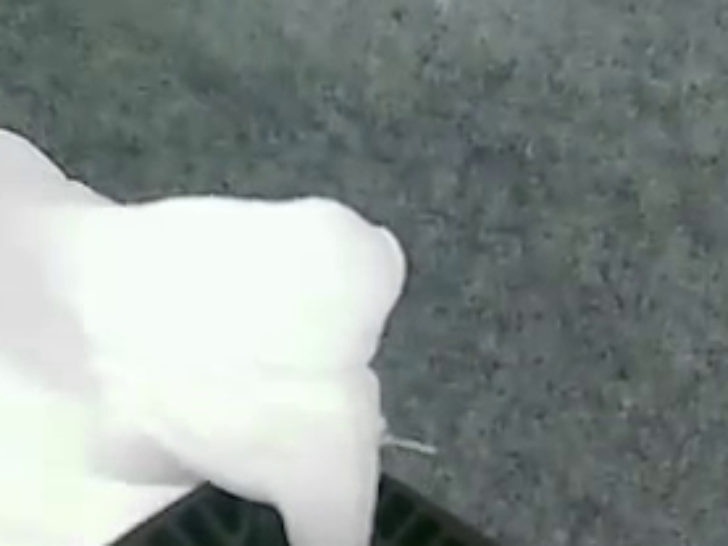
How far is the spot at column 490, row 500 from where the picture was taken?
29.9 cm

More than 60 cm between the camera and the spot at column 529, row 48? Yes or no?
no

Range to the spot at column 508, row 442?
30.2 cm

From where this photo was taken, how far away is the spot at column 461, row 232?
30.2 cm

camera to the spot at column 498, row 3 distance pls
31.0 cm

Q: distance between the spot at column 461, row 232 and the spot at column 429, row 347?
3.1 cm

what is distance of the spot at column 429, row 347 to the camera
29.7 cm

